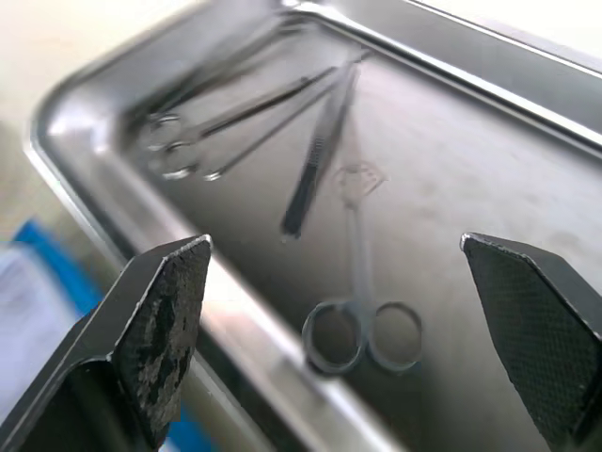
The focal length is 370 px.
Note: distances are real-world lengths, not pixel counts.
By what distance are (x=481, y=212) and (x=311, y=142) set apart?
0.086 m

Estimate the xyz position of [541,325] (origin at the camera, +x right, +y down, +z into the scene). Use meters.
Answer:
(0.045, 0.019, 0.067)

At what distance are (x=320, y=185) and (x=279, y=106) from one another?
0.060 metres

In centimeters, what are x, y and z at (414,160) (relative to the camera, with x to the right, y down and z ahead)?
(5.4, -3.0, 17.7)

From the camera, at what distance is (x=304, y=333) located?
0.134 meters

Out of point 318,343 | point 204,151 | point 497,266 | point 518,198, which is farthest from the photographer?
point 204,151

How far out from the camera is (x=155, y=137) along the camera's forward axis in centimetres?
19.7

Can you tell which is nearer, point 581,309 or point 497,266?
point 581,309

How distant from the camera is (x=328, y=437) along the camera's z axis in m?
0.116

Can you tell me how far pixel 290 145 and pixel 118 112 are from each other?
0.098m

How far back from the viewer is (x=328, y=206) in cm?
16.5

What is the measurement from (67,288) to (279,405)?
92 millimetres

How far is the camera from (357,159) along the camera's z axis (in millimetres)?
179

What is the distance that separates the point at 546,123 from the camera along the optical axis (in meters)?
0.174

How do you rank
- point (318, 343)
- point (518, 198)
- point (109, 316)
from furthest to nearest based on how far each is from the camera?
point (518, 198)
point (318, 343)
point (109, 316)

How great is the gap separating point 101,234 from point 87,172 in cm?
4.0

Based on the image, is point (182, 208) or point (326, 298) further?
point (182, 208)

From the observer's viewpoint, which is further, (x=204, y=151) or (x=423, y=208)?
(x=204, y=151)

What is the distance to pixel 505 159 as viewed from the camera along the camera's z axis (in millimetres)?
172

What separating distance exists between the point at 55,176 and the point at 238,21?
0.461 ft

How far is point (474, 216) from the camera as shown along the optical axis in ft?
0.518

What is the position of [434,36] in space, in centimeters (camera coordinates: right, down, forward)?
(7.2, -10.2, 19.9)

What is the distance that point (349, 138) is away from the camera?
18.7cm
